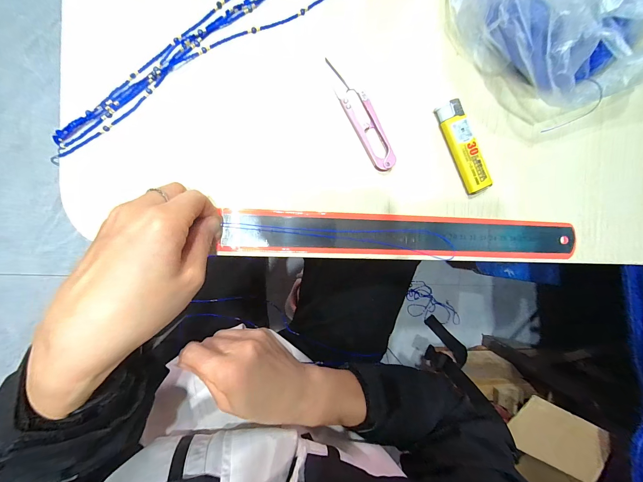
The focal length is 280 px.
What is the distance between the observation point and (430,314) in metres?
0.783

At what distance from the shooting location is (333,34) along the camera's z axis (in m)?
0.234

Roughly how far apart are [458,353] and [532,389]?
0.185 m

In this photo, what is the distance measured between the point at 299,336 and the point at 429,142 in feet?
1.053

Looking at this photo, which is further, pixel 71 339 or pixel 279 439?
pixel 279 439

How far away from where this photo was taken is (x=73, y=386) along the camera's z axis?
0.469 feet

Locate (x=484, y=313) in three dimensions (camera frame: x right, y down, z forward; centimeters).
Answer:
(47.0, 21.0, 80.3)

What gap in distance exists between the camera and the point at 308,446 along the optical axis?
0.234 metres

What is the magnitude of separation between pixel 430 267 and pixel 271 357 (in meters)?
0.622

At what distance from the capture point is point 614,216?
0.877ft

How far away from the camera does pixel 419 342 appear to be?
0.781 meters

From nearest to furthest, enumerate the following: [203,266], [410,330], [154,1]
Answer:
[203,266] < [154,1] < [410,330]

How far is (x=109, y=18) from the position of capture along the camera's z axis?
21.3 centimetres

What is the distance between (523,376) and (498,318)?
0.152 m

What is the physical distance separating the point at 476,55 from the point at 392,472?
14.33 inches

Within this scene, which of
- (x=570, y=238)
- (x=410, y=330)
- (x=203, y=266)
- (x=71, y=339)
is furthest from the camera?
(x=410, y=330)

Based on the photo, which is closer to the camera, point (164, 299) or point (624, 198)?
point (164, 299)

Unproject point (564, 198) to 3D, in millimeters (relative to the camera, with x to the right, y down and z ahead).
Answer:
(232, -40, 265)

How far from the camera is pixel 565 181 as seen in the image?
0.263 m

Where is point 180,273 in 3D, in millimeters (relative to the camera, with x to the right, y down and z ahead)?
(-83, 19, 164)

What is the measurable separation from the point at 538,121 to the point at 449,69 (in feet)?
0.321

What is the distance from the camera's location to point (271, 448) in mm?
232

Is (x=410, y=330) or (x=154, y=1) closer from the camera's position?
(x=154, y=1)
